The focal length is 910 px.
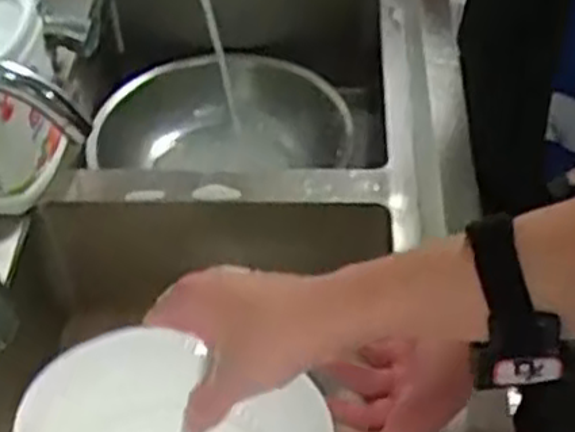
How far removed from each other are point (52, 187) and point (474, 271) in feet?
2.087

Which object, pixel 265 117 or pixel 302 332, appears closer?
pixel 302 332

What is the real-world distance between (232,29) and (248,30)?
0.025 meters

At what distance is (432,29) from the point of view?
1.149 metres

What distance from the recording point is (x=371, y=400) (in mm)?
736

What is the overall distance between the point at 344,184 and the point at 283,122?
326mm

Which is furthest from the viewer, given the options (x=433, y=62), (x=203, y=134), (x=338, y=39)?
(x=338, y=39)

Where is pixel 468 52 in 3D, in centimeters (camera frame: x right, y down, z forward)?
(18.4, -16.6, 93.6)

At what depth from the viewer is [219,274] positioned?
0.513 meters

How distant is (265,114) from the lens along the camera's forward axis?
127.2cm

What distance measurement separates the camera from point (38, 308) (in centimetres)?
99.4

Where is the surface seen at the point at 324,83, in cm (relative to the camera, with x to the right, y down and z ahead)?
(5.1, -18.5, 128.1)

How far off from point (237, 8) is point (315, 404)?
88.5 cm

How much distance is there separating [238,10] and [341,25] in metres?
0.151

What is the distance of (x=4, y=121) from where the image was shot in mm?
857

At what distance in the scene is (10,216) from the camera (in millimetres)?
959

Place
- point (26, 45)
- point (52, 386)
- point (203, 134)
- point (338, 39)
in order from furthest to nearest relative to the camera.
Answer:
point (338, 39) > point (203, 134) > point (26, 45) > point (52, 386)

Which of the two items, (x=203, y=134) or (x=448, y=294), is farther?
(x=203, y=134)

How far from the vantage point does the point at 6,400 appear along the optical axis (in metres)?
0.909

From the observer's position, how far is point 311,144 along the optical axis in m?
1.288

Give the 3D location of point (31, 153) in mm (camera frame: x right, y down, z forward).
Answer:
(-257, -62, 904)

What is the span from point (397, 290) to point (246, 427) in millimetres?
146

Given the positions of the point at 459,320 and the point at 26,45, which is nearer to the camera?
the point at 459,320
